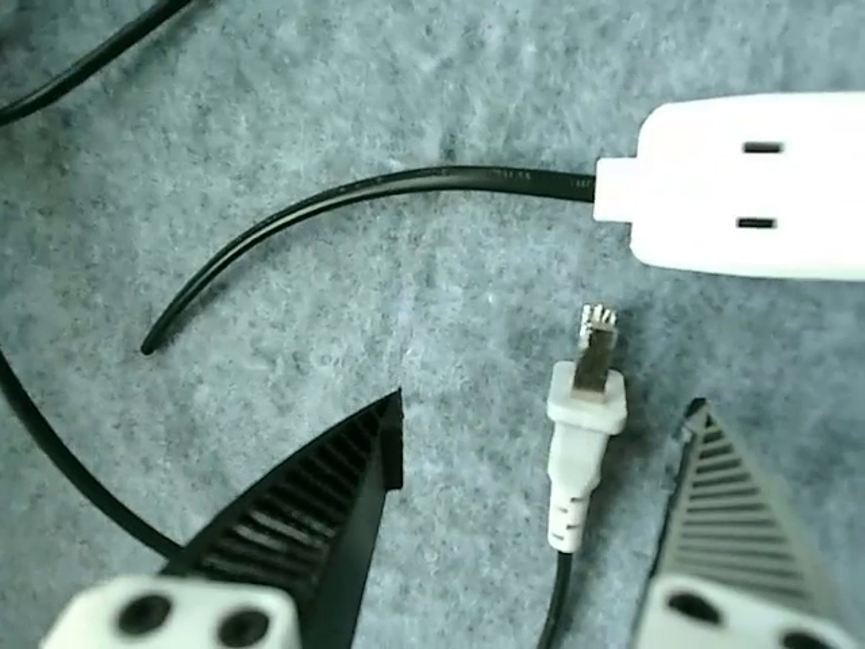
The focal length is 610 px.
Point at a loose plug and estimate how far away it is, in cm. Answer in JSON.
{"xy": [585, 419], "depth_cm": 12.8}
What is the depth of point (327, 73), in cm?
13.7
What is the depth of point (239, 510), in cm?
9.3
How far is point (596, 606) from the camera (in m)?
0.144
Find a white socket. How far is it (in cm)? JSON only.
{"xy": [749, 184], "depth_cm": 9.9}
